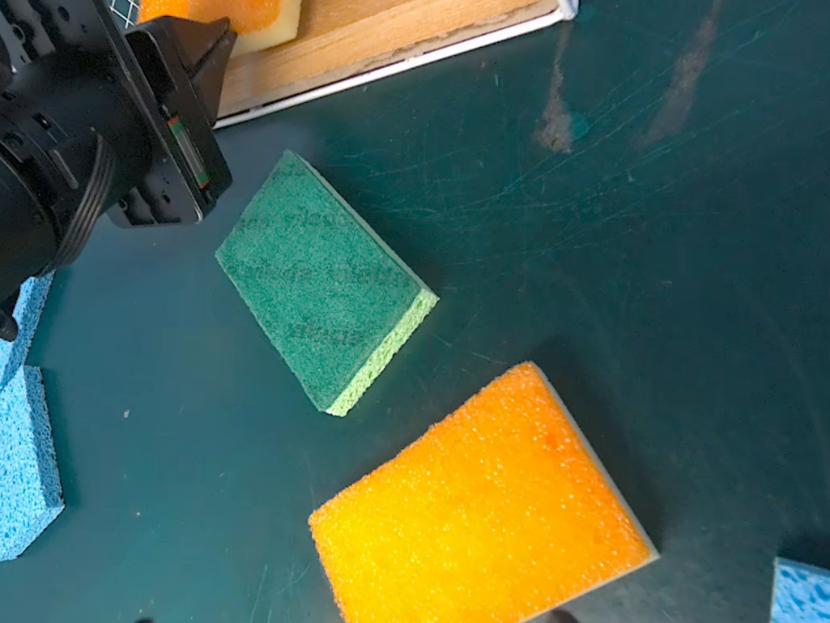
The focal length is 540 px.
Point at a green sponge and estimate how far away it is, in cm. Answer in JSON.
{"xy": [338, 300], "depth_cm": 25.2}
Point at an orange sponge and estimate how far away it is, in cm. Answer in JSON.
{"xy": [489, 526], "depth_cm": 19.4}
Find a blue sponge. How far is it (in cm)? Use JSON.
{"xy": [19, 445], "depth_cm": 42.2}
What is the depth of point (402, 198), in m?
0.26
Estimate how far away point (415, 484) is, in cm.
21.4
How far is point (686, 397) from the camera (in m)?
0.18
